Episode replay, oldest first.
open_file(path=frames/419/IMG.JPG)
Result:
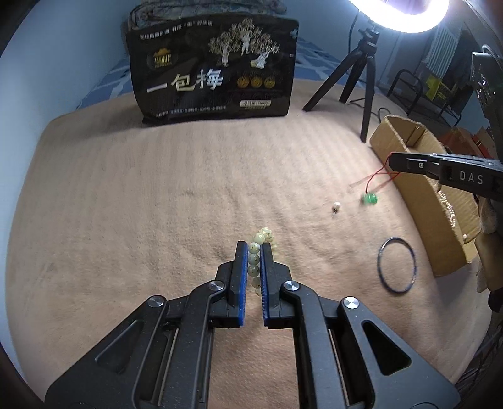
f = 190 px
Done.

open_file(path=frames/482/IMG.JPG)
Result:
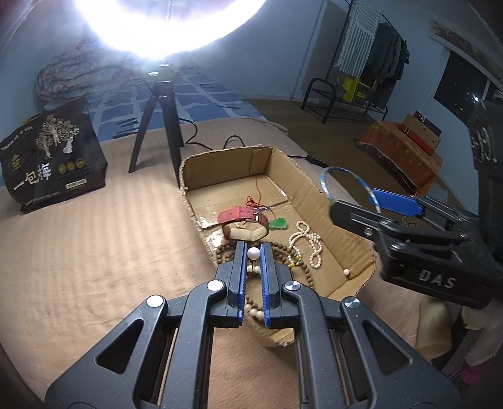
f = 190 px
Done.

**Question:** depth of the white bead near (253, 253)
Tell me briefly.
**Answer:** 117 mm or so.

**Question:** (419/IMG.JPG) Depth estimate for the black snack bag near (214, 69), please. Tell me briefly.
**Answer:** I'd estimate 224 mm.

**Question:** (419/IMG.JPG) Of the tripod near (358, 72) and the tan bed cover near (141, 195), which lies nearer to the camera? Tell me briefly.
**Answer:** I'd say the tan bed cover.

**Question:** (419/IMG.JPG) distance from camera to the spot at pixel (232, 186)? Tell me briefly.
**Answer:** Maybe 209 mm.

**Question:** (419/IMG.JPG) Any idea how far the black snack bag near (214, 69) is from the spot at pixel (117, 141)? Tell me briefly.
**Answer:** Somewhere around 177 mm.

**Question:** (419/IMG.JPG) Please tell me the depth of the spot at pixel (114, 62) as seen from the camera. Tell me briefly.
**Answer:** Roughly 493 mm.

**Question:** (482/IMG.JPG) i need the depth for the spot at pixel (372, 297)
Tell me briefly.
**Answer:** Roughly 228 mm.

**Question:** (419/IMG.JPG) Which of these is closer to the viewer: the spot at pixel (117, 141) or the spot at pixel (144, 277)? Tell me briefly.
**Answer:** The nearer one is the spot at pixel (144, 277).

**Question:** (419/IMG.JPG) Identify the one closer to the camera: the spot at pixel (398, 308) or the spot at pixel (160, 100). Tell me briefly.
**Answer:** The spot at pixel (398, 308) is closer.

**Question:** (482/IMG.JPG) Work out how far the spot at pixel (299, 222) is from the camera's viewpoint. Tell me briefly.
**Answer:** That's 296 mm.

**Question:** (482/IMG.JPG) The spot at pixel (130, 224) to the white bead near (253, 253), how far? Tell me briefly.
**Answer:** Somewhere around 214 mm.

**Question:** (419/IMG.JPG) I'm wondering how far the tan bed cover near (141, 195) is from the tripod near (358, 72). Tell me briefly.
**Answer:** approx 407 mm

